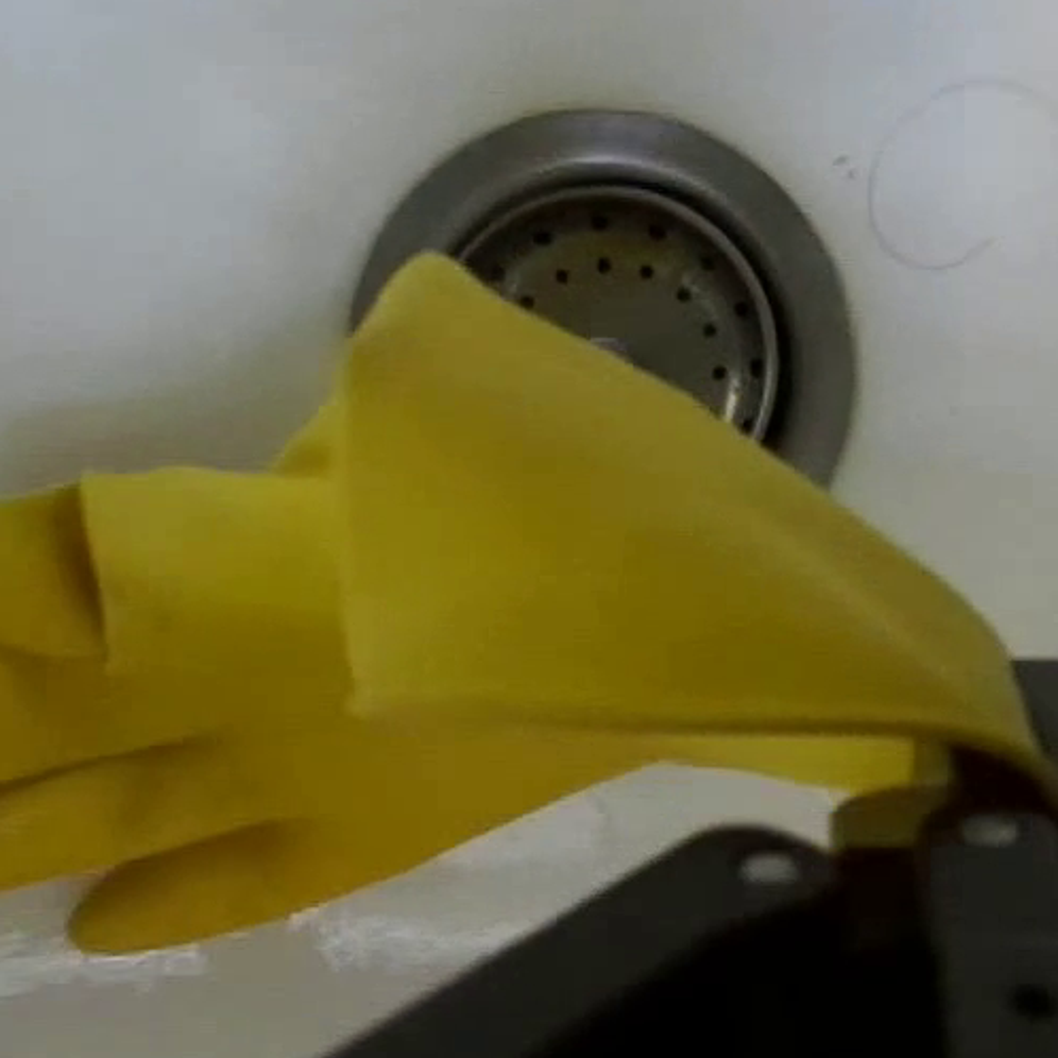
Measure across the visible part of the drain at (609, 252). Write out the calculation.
Physical size ≈ 10.2 cm
Edges: (414, 183), (853, 338)
Size in the image = √((853 - 414)² + (338 - 183)²) = 466 px
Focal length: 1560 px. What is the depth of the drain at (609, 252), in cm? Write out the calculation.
Depth = focal length · physical size / size in the image = 1560 · 10.2 / 466 = 34.1 cm
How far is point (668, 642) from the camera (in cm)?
14.2
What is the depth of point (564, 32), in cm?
33.3
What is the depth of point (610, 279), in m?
0.35
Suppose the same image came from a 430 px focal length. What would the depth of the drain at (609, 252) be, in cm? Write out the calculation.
Depth = focal length · physical size / size in the image = 430 · 10.2 / 466 = 9.4 cm
